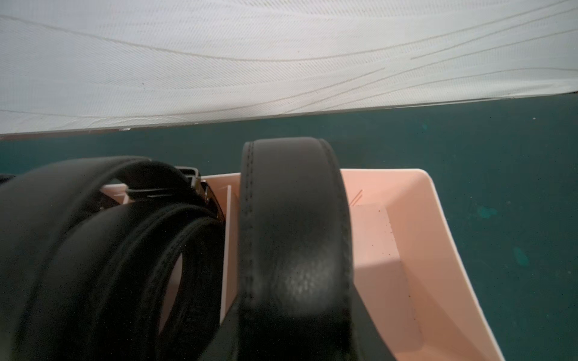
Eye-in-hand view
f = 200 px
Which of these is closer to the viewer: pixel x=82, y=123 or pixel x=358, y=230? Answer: pixel x=358, y=230
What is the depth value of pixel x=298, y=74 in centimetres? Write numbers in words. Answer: twenty-three centimetres
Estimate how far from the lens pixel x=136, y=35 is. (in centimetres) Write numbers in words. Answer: eighteen centimetres
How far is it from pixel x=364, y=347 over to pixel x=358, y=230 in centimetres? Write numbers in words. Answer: thirteen centimetres
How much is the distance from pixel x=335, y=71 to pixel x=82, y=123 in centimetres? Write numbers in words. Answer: thirty-one centimetres
